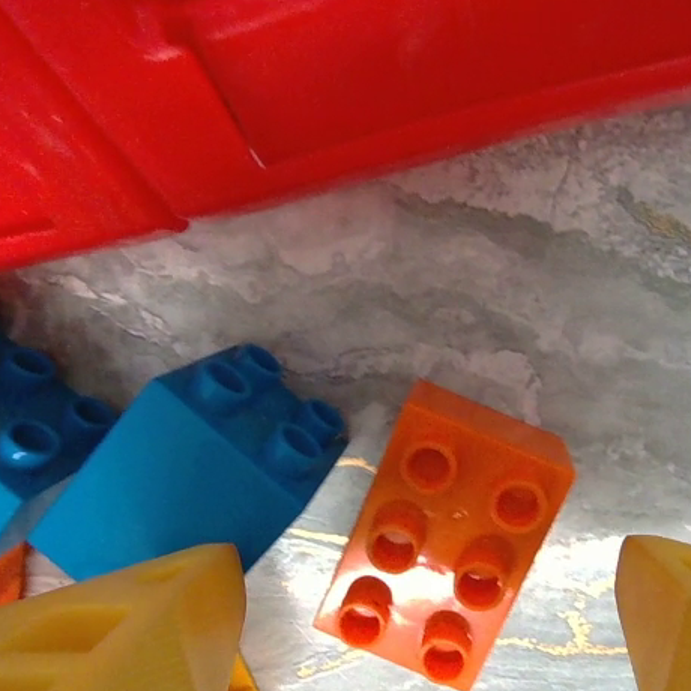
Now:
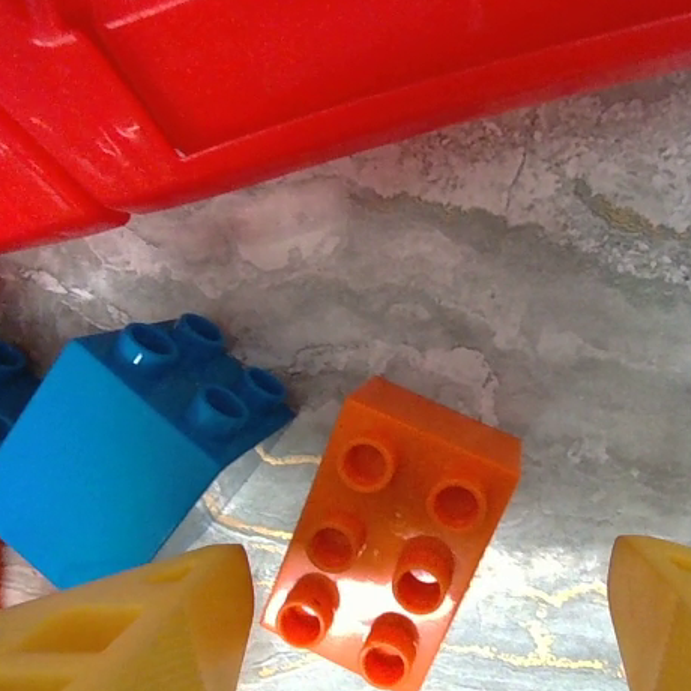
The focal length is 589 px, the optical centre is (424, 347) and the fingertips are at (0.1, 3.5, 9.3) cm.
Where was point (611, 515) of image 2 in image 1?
[647, 508]
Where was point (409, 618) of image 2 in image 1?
[462, 614]
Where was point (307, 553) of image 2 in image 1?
[366, 555]
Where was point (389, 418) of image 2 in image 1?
[451, 422]
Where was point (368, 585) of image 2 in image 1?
[428, 584]
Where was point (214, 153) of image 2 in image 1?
[293, 165]
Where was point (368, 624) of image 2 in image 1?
[422, 622]
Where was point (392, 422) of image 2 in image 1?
[454, 426]
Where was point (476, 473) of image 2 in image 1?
[536, 474]
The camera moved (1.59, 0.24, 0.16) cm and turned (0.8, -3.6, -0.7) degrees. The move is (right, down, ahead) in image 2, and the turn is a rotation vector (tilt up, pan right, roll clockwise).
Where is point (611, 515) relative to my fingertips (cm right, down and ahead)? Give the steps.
Match in image 1: (647, 508)
Lens distortion: small
Corrected for the turn = (647, 508) rotated by (-0.8, 3.6, 0.7) degrees = (689, 524)
Shift in x = 689 − 611 = 78 px
Pixels from centre = 689 − 424 = 265 px
Depth = (focal length × move right − pixels from centre × move ahead) ÷ shift = (589 × 1.59 − 265 × 0.16) ÷ 78 = (936.51 − 42.4) ÷ 78 = 894.11 ÷ 78 = 11.5 cm
Right of the camera = (x − centre x) × depth ÷ focal length = (611 − 424) × 11.5 ÷ 589 = 3.7 cm
Down from the camera = (y − centre y) × depth ÷ focal length = (515 − 347) × 11.5 ÷ 589 = 3.3 cm
Offset = (right, down, depth) − fingertips = (3.7, 3.3, 11.5) − (0.1, 3.5, 9.3) = (3.6, -0.2, 2.2) cm
Is that point where the fingertips would close? no
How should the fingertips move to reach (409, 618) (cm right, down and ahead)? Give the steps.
Match in image 1: (462, 614)
Lens distortion: small
Corrected for the turn = (462, 614) rotated by (-0.8, 3.6, 0.7) degrees = (496, 626)
Shift in x = 496 − 409 = 87 px
Pixels from centre = 496 − 424 = 72 px
Depth = (focal length × move right − pixels from centre × move ahead) ÷ shift = (589 × 1.59 − 72 × 0.16) ÷ 87 = (936.51 − 11.52) ÷ 87 = 924.99 ÷ 87 = 10.6 cm
Right of the camera = (x − centre x) × depth ÷ focal length = (409 − 424) × 10.6 ÷ 589 = -0.3 cm
Down from the camera = (y − centre y) × depth ÷ focal length = (618 − 347) × 10.6 ÷ 589 = 4.9 cm
Offset = (right, down, depth) − fingertips = (-0.3, 4.9, 10.6) − (0.1, 3.5, 9.3) = (-0.4, 1.4, 1.3) cm
Is that point where the fingertips would close? maybe
